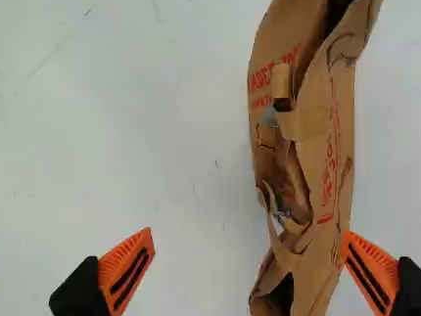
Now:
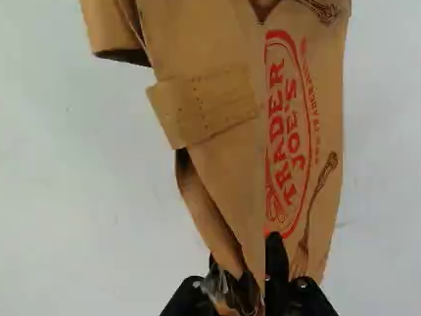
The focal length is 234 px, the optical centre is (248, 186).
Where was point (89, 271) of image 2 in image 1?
hidden
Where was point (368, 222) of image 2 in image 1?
[364, 220]
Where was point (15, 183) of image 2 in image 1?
[74, 170]
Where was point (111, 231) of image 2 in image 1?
[150, 215]
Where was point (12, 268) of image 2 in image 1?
[57, 243]
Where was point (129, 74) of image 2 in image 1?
[184, 90]
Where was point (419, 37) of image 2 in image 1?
[411, 77]
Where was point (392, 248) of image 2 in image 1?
[383, 242]
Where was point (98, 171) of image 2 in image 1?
[147, 164]
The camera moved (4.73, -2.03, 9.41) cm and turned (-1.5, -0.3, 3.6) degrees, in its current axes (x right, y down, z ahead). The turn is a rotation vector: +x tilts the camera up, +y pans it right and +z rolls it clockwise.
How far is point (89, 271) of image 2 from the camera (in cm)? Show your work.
In image 1: hidden, so can't triangulate
Estimated depth: about 49.1 cm
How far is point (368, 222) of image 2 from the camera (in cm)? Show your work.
In image 1: (364, 220)
Lens distortion: small
Corrected for the turn = (364, 220) rotated by (1.5, 0.3, -3.6) degrees = (367, 206)
Shift in y = 206 - 222 = -16 px
Pixels from centre = 206 - 186 = 20 px
Depth = (focal length * move down - pixels from centre * move ahead) / shift = (234 * (-2.03) - 20 * 9.41) / (-16) = (-475.02 - 188.2) / (-16) = -663.22 / (-16) = 41.5 cm
